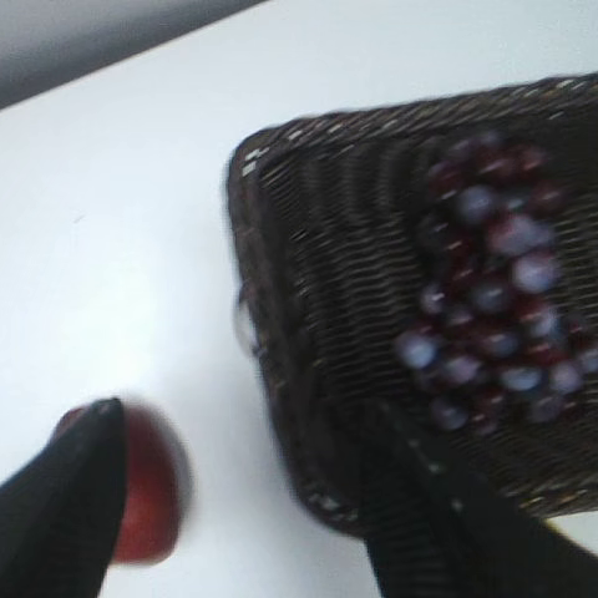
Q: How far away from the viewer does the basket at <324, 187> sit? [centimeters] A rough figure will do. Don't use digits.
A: thirty-five centimetres
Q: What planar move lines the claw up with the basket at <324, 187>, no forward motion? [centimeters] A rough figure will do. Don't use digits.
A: right by five centimetres, up by zero centimetres
